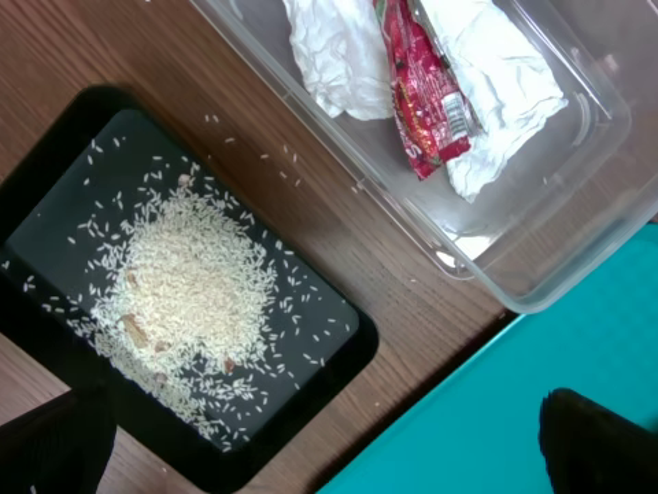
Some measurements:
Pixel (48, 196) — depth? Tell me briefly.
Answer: 336 millimeters or so.
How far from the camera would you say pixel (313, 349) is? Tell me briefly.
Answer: Close to 365 millimeters.
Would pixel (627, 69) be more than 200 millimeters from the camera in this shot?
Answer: yep
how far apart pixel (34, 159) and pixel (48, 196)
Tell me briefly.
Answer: The distance is about 30 millimeters.
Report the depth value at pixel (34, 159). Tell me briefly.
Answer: Its depth is about 319 millimeters.
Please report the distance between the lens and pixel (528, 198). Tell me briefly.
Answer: Around 355 millimeters.
